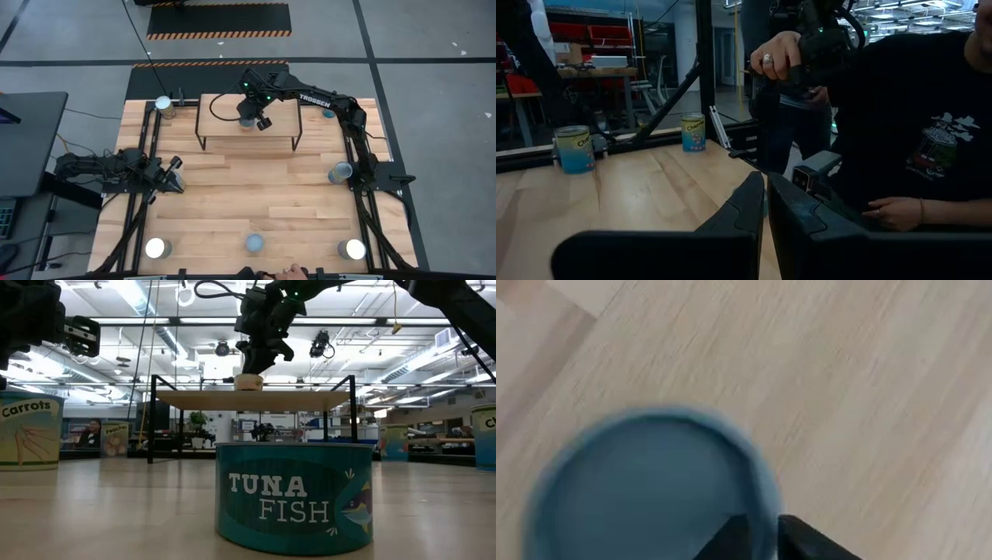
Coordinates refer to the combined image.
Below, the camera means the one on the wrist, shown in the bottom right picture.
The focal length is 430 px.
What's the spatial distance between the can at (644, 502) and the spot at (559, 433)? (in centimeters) 3.5 centimeters
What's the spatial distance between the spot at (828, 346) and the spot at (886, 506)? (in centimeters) 6.7 centimeters
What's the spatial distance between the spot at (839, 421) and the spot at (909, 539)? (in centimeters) 5.7 centimeters
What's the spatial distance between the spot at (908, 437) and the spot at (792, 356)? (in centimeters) 6.0 centimeters
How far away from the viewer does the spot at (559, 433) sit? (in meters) 0.129 meters
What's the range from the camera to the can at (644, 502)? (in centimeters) 12.1 centimeters
